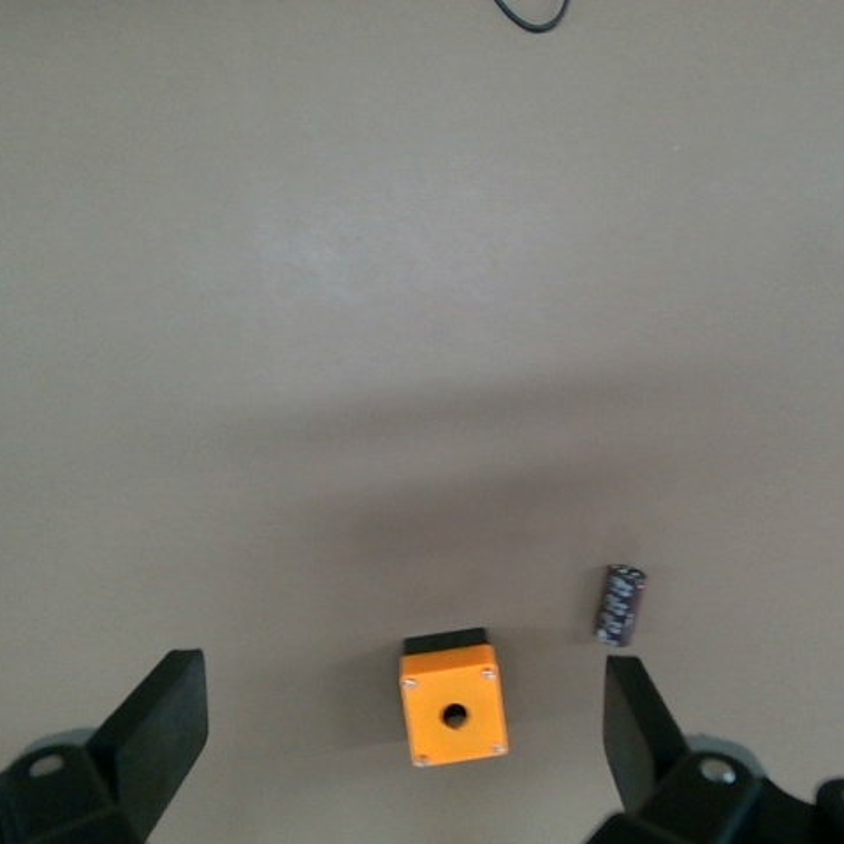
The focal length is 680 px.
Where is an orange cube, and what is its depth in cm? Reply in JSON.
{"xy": [452, 700], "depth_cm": 52.1}
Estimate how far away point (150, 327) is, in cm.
51.7
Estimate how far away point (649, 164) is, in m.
0.52
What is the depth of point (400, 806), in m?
0.60
